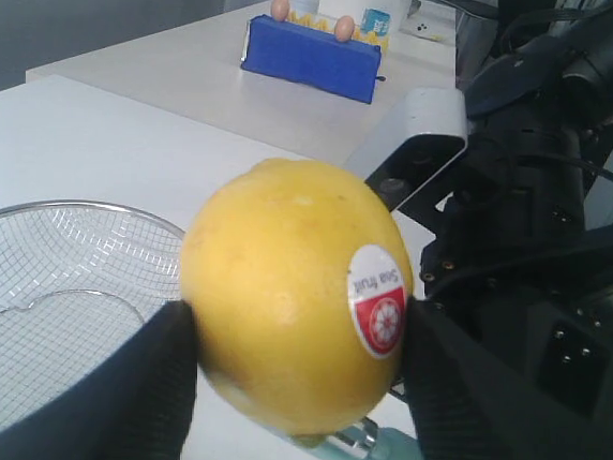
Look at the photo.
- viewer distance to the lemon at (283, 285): 10.2 cm
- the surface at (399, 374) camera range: 11.9 cm
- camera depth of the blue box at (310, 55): 107.4 cm
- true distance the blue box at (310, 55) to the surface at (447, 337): 104.8 cm
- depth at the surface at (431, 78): 135.6 cm
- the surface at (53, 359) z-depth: 37.1 cm
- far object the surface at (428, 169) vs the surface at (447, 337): The surface at (428, 169)
